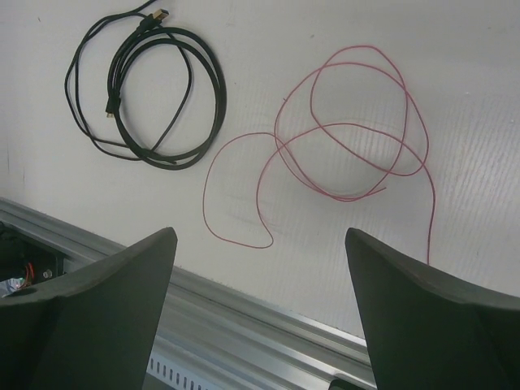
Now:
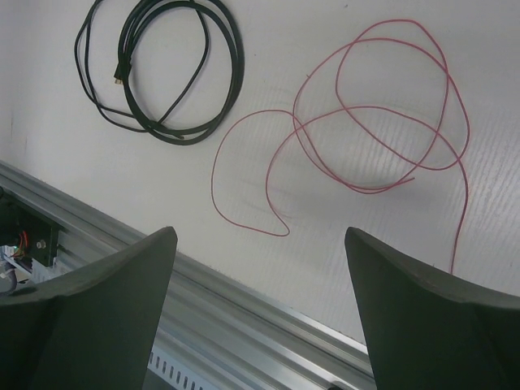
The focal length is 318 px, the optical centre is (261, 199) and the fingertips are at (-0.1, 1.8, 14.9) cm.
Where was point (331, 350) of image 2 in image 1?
[331, 346]
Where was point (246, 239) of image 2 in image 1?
[238, 251]
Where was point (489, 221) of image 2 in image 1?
[455, 217]
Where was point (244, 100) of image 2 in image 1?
[229, 125]
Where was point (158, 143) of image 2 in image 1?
[153, 169]
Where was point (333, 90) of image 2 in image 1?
[308, 111]
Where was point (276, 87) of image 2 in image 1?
[257, 111]
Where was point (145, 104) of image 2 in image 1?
[137, 134]
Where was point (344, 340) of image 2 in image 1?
[341, 335]
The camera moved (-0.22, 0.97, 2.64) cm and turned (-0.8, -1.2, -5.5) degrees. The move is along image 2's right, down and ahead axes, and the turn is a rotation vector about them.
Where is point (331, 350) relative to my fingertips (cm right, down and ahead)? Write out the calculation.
In image 1: (331, 346)
Lens distortion: small
Without the rotation = (331, 346) rotated by (0.8, 1.2, 5.5) degrees = (323, 348)
Shift in x = 323 - 331 = -8 px, too small to triangulate
Depth by eye ≈ 28.5 cm
Right of the camera ≈ 6.3 cm
Down from the camera ≈ 13.7 cm
Offset = (right, down, depth) - fingertips = (6.3, 13.7, 28.5) - (-0.1, 1.8, 14.9) = (6.4, 11.9, 13.6) cm
Between the fingers? no
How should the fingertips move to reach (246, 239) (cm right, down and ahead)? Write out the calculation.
In image 1: (238, 251)
Lens distortion: small
Without the rotation = (238, 251) rotated by (0.8, 1.2, 5.5) degrees = (240, 244)
Shift in x = 240 - 246 = -6 px, too small to triangulate
Depth by eye ≈ 30.9 cm
Right of the camera = (x - centre x) * depth / focal length = (246 - 261) * 30.9 / 318 = -1.5 cm
Down from the camera = (y - centre y) * depth / focal length = (239 - 199) * 30.9 / 318 = 3.9 cm
Offset = (right, down, depth) - fingertips = (-1.5, 3.9, 30.9) - (-0.1, 1.8, 14.9) = (-1.4, 2.1, 16.0) cm
Between the fingers? no
